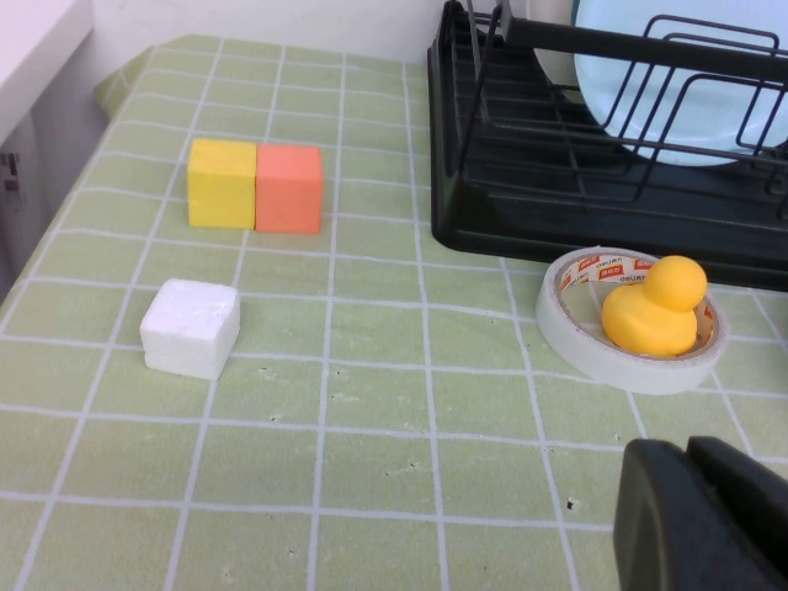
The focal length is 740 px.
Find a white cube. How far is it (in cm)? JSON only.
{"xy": [191, 328], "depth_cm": 33.3}
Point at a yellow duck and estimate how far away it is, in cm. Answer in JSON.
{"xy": [653, 308], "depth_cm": 38.8}
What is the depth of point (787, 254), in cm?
45.6
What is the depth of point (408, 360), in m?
0.375
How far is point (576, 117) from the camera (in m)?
0.552
